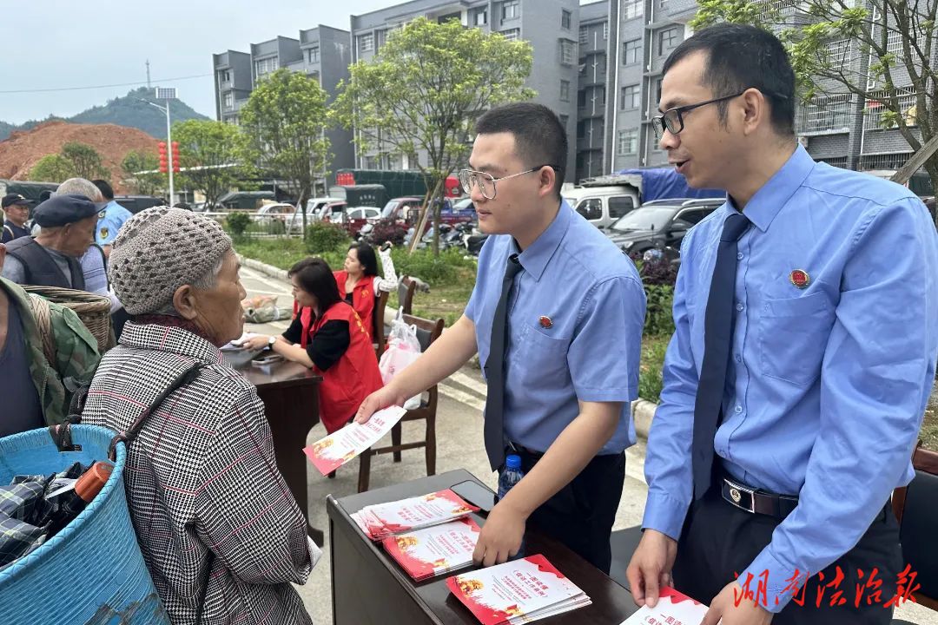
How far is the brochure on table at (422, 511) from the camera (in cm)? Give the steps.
Opposite edges: (360, 528), (465, 500)
Physical size ≈ 28.1 cm
Apparent size = √((465 − 360)² + (528 − 500)²) = 109 px
Focal length ≈ 630 px
Distance from the camera = focal length × physical size ÷ apparent size = 630 × 28.1 ÷ 109 = 162.4 cm
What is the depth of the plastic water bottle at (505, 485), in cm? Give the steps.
Opposite edges: (515, 451), (513, 558)
Physical size ≈ 28.1 cm
Apparent size = √((515 − 513)² + (558 − 451)²) = 107 px
Distance from the camera = focal length × physical size ÷ apparent size = 630 × 28.1 ÷ 107 = 165.4 cm
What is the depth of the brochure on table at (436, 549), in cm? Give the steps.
Opposite edges: (385, 551), (479, 527)
Physical size ≈ 22.6 cm
Apparent size = √((479 − 385)² + (551 − 527)²) = 97 px
Distance from the camera = focal length × physical size ÷ apparent size = 630 × 22.6 ÷ 97 = 146.8 cm
